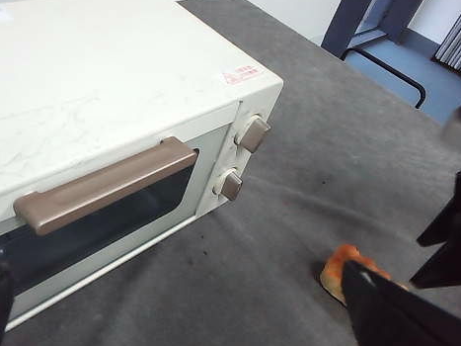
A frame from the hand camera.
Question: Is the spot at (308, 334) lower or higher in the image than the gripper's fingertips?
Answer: lower

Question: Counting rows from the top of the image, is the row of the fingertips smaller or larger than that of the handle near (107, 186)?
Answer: larger

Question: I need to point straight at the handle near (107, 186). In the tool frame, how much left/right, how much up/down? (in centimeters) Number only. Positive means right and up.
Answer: -4.8, -4.3

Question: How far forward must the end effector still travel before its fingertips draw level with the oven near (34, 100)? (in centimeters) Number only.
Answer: 21.2

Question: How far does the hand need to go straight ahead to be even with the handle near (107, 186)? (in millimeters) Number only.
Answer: 166

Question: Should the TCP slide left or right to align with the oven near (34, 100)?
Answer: left

